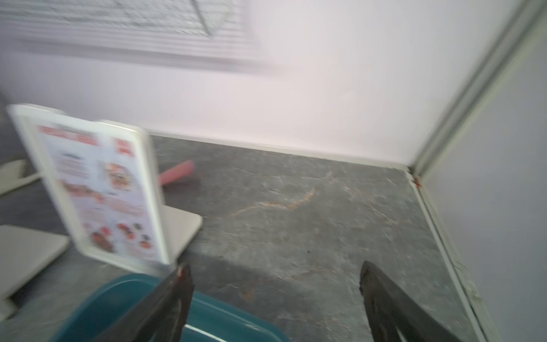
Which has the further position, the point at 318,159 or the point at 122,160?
the point at 318,159

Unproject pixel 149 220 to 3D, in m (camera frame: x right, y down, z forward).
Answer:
(-0.147, 0.059, 0.224)

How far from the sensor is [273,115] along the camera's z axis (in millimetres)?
449

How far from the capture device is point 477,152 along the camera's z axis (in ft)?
1.241

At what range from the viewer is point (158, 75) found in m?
0.436

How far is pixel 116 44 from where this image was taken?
40.8 cm

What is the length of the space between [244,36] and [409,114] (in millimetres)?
369

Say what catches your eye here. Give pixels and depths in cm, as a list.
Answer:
- pink cylinder [177,173]: 40.0 cm
- teal tray [118,308]: 22.5 cm

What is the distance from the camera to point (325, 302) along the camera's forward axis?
0.903ft

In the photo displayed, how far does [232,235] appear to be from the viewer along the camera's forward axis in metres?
0.340

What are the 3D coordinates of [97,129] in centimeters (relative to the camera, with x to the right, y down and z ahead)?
(-17.6, -3.4, 18.9)

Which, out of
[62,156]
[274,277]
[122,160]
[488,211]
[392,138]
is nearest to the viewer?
[122,160]

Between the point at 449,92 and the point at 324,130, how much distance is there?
24.2cm

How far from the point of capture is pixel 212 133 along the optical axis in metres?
0.507

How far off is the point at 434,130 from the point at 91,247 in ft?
2.202

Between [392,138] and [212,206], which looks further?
[392,138]

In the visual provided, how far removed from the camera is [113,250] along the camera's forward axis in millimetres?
277

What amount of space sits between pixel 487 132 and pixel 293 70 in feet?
1.268
